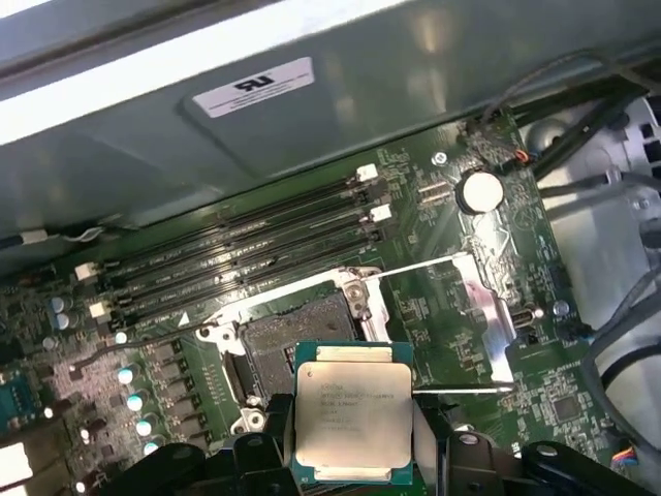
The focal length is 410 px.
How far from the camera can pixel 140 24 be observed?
0.216 ft

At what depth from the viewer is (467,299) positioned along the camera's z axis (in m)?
0.21

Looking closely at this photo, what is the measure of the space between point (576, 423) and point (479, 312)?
0.08m

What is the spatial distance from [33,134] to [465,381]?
0.691 feet

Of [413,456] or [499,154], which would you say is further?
[499,154]

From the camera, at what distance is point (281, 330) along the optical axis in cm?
21.3

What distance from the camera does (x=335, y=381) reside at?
0.15 m

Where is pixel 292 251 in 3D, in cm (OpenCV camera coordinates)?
(-1.8, -0.1, 21.4)

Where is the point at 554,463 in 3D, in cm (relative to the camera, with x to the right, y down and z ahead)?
(5.6, 5.2, 10.0)

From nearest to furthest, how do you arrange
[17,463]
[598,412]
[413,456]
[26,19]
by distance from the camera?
[26,19] → [413,456] → [17,463] → [598,412]

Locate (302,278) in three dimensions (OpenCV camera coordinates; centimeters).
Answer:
(-1.4, 1.3, 21.5)

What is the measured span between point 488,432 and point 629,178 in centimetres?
15.8

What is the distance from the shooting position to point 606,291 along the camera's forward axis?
0.23 metres

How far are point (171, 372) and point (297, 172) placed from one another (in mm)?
123

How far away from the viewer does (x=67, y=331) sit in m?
0.22

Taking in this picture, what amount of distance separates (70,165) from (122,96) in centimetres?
6.3

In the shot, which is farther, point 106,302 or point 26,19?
point 106,302

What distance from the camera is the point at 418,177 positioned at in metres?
0.21

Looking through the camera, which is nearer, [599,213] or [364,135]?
[364,135]

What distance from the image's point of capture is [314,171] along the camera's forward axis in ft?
0.70

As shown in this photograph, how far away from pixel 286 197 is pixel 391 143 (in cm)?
6.2

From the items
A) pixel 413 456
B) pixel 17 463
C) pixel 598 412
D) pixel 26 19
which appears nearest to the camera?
pixel 26 19

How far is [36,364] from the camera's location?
22.0cm
